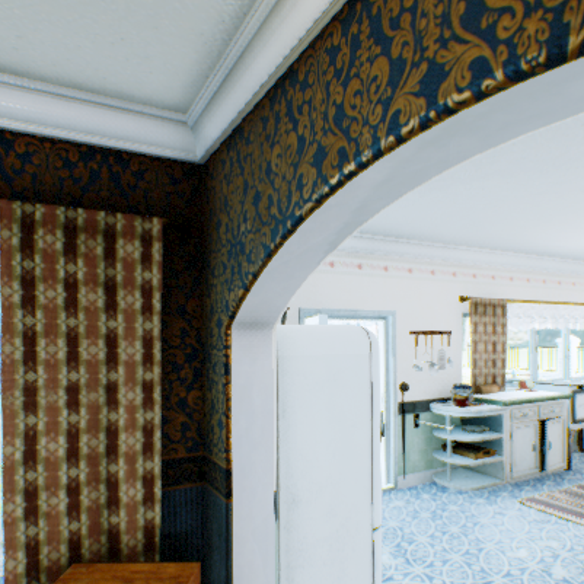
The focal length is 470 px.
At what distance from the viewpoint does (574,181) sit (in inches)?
148

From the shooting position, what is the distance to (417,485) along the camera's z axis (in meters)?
5.82

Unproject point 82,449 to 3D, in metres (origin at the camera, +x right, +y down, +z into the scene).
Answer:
(-1.05, 0.80, 2.33)

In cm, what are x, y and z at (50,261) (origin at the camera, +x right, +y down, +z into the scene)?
(-117, -13, 236)

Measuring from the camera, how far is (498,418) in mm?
5739

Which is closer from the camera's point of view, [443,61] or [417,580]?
[443,61]

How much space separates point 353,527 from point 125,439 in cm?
148

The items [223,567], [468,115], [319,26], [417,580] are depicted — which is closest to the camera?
[468,115]

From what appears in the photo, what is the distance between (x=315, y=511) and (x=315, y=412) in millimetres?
595

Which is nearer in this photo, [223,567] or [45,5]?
[45,5]

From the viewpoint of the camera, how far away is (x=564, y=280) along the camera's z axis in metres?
7.64

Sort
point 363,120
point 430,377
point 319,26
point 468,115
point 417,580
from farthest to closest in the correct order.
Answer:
1. point 430,377
2. point 417,580
3. point 319,26
4. point 363,120
5. point 468,115

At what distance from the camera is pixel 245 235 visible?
7.30ft

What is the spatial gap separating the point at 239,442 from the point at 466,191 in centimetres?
291

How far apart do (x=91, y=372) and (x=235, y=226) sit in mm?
1041

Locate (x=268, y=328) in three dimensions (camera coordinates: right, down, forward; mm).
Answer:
(-119, 212, 2547)

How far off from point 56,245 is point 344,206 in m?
1.51

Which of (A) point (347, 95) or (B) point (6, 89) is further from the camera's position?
(B) point (6, 89)

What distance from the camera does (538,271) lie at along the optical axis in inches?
289

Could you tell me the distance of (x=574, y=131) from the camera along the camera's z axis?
2.87m

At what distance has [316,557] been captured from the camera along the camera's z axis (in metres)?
2.65

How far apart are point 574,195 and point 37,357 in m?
4.33

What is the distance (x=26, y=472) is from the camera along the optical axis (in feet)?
7.30
